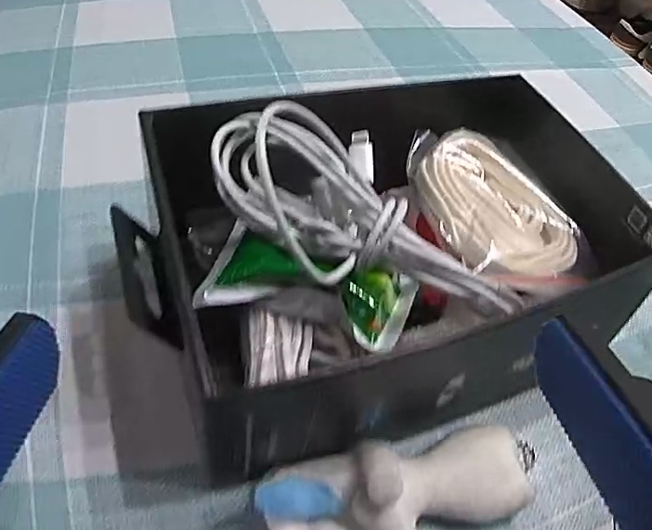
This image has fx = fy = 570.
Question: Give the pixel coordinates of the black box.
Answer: x=396, y=398

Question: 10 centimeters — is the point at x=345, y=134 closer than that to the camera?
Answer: No

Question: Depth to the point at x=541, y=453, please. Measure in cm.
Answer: 20.9 centimeters

